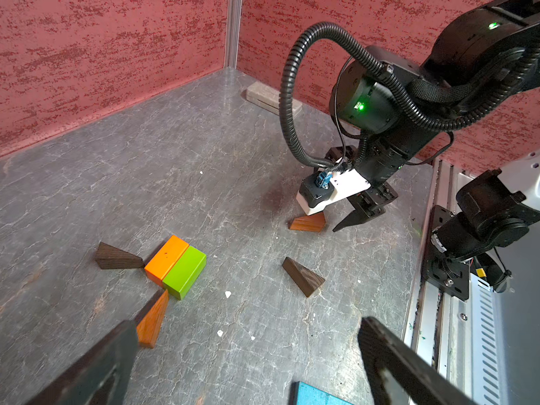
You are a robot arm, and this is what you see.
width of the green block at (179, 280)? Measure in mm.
The physical width of the green block at (179, 280) comes out to 34 mm.
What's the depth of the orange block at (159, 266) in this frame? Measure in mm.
The estimated depth of the orange block at (159, 266) from the camera is 311 mm.
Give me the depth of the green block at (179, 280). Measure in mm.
The green block at (179, 280) appears at a camera distance of 304 mm.
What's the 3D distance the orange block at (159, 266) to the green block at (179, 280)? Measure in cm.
Measured point to point, the orange block at (159, 266) and the green block at (179, 280) are 3.5 cm apart.
